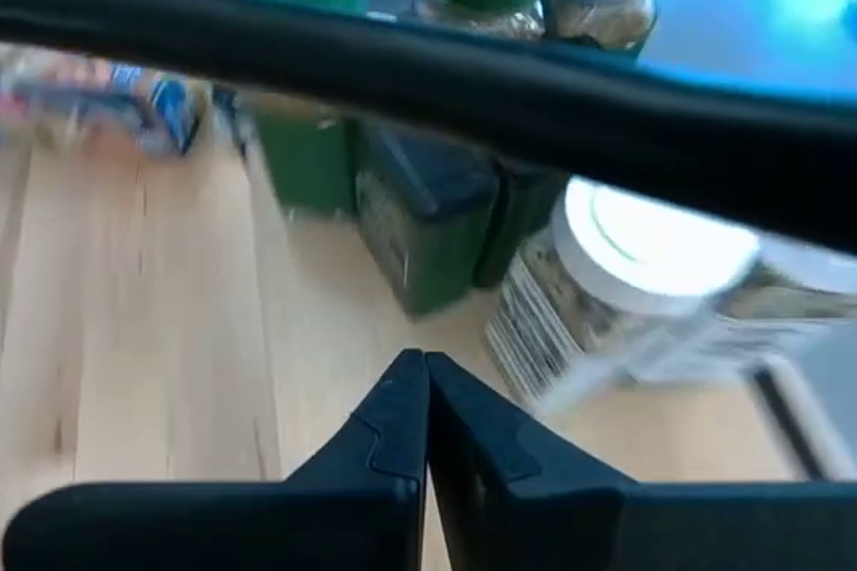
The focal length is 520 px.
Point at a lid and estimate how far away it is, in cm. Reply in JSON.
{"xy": [651, 255], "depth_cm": 12.4}
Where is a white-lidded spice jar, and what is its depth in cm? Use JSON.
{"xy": [618, 271], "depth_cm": 12.4}
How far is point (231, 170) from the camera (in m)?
0.329
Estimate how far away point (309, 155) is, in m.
0.209
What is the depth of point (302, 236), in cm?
25.2
